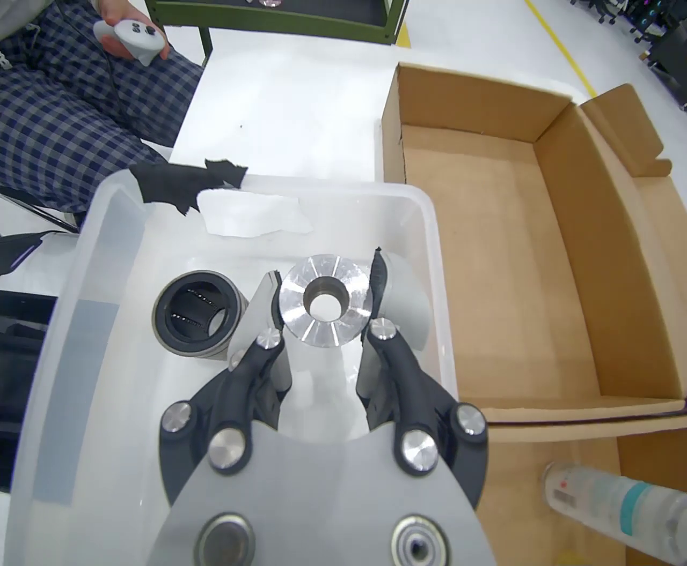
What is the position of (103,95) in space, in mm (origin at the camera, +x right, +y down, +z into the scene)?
(-385, -304, 406)

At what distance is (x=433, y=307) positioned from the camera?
13.3 centimetres

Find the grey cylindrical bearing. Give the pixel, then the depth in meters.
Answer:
[189, 315], 0.175 meters

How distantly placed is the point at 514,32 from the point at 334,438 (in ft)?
9.571

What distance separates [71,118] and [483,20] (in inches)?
107.23

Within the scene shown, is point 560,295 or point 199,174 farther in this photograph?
point 560,295

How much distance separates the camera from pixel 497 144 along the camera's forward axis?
0.310 m

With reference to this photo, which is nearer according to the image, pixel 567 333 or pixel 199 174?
pixel 199 174

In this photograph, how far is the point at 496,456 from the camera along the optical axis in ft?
0.630

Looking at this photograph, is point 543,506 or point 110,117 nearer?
point 543,506

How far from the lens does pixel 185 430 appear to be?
6.6 cm

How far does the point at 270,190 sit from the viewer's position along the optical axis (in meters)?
0.153

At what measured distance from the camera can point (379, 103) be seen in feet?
1.070

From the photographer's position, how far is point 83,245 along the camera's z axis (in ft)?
0.429

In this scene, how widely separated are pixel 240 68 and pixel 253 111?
0.290 ft

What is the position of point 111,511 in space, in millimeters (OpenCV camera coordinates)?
(-154, 168, 164)

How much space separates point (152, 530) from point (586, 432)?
29.4 cm

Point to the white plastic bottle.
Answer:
(618, 503)

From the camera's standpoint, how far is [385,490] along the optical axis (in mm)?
51
